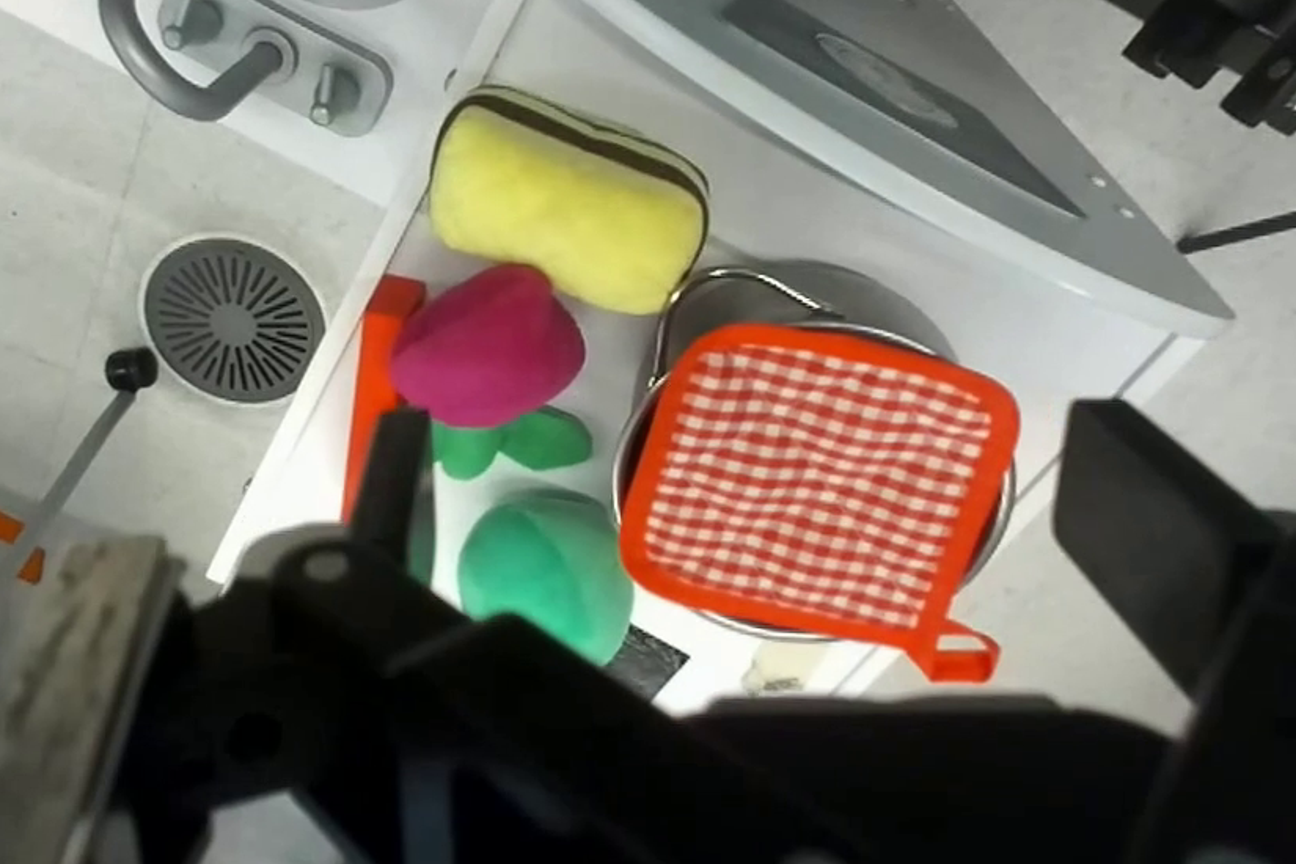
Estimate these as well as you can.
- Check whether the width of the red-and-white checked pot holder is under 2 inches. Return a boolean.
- false
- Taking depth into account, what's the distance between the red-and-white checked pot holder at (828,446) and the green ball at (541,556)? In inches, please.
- 4.3 inches
